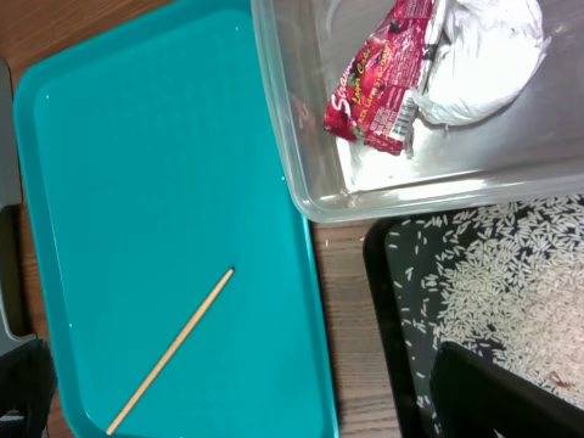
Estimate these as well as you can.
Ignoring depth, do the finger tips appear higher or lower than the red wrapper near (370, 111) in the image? lower
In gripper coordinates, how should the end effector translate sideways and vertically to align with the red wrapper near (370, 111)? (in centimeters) 8.8 centimeters right; 2.5 centimeters up
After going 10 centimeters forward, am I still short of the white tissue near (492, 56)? yes
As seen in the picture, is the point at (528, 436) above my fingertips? no
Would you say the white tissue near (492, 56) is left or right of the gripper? right
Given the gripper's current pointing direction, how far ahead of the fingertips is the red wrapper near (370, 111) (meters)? 0.206 meters
